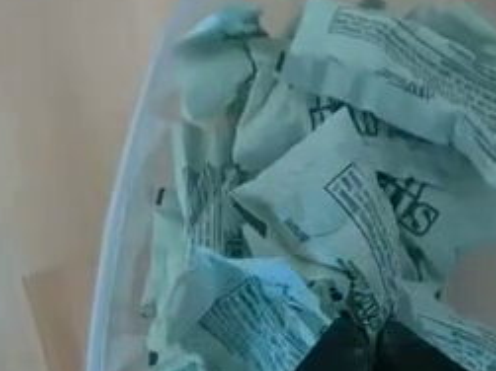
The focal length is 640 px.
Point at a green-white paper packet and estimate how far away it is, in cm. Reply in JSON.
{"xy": [370, 60], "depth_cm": 11.6}
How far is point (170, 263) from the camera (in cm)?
13.3
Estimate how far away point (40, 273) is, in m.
0.156
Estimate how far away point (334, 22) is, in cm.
11.7
